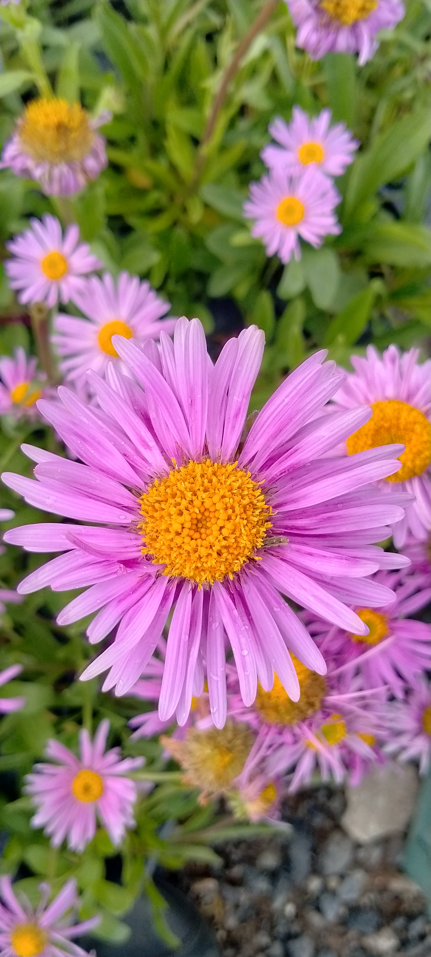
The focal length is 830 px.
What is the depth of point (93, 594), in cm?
9.8
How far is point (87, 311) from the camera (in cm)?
14.9
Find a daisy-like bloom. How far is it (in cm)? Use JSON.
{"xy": [207, 517], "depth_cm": 10.0}
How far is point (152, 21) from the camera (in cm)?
16.5
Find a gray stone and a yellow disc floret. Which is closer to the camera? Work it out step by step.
Gray stone: at (380, 803), depth ≈ 18.2 cm
Yellow disc floret: at (203, 521), depth ≈ 10.0 cm
Comparison: 10.0 < 18.2
Closer to the camera: yellow disc floret
